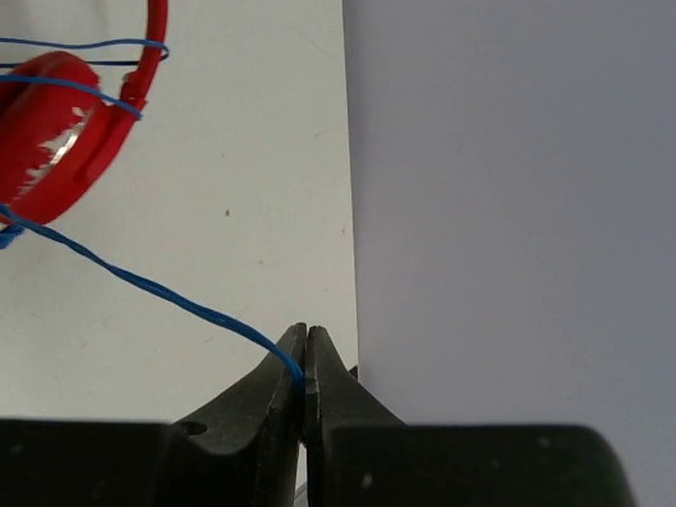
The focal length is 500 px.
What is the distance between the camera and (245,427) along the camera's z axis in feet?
0.23

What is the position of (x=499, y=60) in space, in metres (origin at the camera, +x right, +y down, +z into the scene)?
(0.165, -0.198, 0.525)

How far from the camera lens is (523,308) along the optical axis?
0.58 metres

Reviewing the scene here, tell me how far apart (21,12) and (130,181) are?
0.13m

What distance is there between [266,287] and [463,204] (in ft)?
0.81

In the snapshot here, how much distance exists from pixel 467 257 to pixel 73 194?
1.514ft

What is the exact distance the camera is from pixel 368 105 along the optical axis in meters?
0.62

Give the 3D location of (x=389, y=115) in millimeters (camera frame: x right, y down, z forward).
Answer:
(61, -166, 613)

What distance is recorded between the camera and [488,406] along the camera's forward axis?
2.105 ft

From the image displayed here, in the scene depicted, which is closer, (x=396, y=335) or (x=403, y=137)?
(x=403, y=137)

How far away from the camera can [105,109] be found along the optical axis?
0.24 m

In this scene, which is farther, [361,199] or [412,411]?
[412,411]

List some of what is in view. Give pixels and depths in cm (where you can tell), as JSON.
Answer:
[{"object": "earcups", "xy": [27, 143], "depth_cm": 21.8}, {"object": "cable", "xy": [166, 294]}, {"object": "grey enclosure wall", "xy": [532, 156], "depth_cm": 53.1}]

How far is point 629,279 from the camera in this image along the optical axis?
1.665ft

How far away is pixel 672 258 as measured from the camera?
48.1 centimetres

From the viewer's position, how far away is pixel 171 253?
0.45 m

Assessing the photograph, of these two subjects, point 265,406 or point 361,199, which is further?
point 361,199

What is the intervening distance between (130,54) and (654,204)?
482 mm
